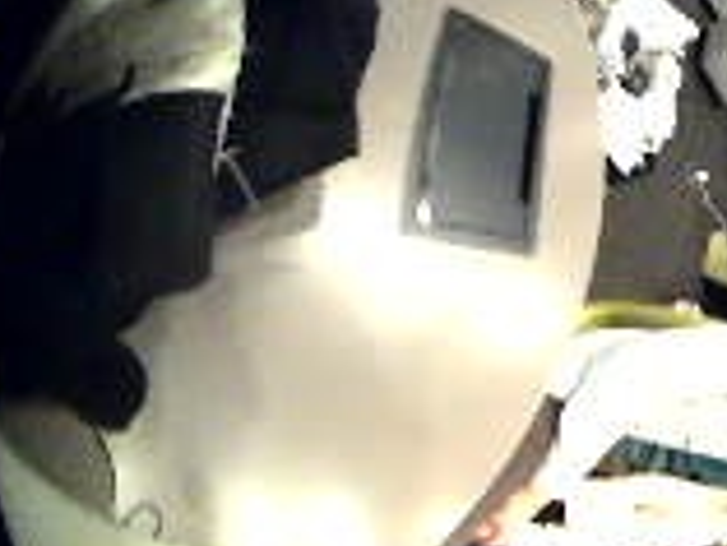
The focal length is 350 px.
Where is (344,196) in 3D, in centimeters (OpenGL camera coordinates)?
(-1.6, 5.6, -28.7)

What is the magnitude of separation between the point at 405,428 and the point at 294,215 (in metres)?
0.182

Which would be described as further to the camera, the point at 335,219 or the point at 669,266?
the point at 669,266

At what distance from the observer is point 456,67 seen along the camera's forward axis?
0.307 m

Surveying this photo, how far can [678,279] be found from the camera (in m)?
1.291

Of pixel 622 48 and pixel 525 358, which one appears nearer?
pixel 525 358

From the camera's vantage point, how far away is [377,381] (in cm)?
28.3

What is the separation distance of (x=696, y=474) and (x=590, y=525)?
246 mm

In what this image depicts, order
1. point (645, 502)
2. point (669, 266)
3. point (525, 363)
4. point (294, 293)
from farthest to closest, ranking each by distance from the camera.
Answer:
1. point (669, 266)
2. point (645, 502)
3. point (525, 363)
4. point (294, 293)

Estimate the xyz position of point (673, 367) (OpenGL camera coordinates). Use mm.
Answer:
(440, -143, -361)

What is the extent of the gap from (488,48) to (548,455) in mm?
575

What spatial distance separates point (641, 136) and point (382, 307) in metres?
0.604

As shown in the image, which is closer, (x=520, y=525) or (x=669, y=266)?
(x=520, y=525)

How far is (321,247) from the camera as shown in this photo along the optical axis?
0.282 m

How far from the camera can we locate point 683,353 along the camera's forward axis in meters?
0.357

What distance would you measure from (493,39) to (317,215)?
242mm

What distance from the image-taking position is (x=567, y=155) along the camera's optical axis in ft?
1.100

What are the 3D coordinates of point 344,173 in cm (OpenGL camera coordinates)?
(-1.8, 7.4, -28.9)

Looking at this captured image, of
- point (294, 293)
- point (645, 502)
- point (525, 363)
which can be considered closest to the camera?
point (294, 293)

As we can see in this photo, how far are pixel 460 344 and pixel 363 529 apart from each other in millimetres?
179

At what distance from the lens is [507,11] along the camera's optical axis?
32.5 centimetres

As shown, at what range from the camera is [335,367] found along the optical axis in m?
0.278

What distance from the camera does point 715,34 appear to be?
132.9 cm
